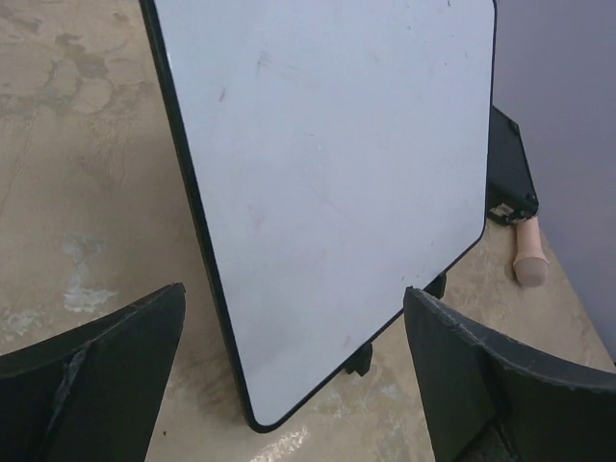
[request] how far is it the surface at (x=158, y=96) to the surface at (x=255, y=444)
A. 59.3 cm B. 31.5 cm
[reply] B. 31.5 cm
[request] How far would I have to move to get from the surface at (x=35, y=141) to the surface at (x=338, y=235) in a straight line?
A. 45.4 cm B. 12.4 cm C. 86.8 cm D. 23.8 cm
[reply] D. 23.8 cm
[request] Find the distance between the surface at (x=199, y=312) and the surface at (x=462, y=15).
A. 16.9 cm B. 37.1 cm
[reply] B. 37.1 cm
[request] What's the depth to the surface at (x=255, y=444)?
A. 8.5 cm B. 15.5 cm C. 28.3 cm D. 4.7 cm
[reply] C. 28.3 cm
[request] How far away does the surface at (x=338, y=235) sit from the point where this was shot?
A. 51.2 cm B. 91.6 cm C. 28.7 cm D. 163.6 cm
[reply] C. 28.7 cm
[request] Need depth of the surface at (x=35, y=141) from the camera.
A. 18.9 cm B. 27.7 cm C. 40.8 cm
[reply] B. 27.7 cm
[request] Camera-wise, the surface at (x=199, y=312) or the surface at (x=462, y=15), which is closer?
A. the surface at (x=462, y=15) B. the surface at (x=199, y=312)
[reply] B. the surface at (x=199, y=312)
